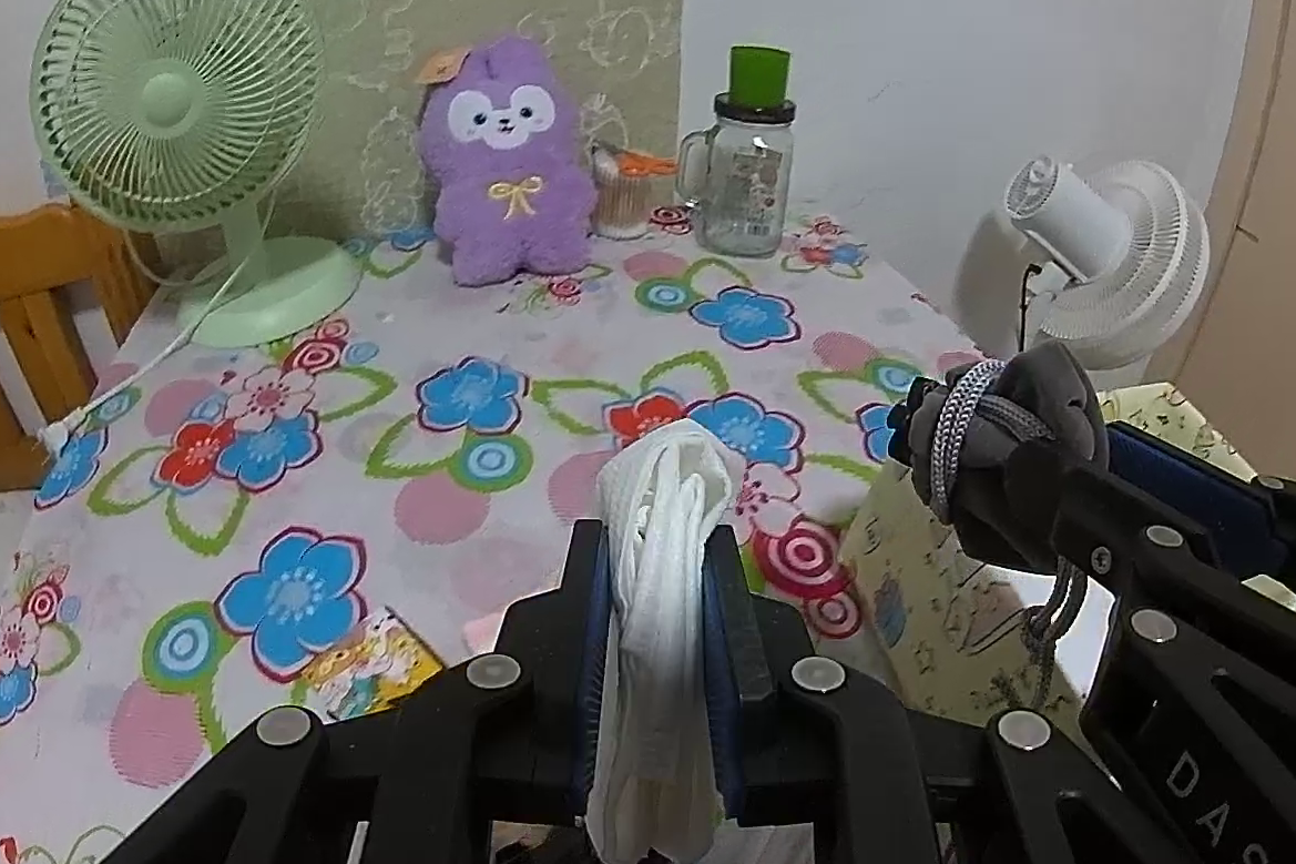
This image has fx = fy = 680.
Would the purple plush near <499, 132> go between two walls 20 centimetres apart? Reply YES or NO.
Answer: YES
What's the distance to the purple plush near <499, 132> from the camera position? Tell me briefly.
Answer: It's 53.1 centimetres away.
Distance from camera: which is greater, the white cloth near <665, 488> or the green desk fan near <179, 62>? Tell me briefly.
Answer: It's the green desk fan.
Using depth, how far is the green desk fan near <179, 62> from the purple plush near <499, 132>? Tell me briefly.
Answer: Somewhere around 27.2 centimetres.
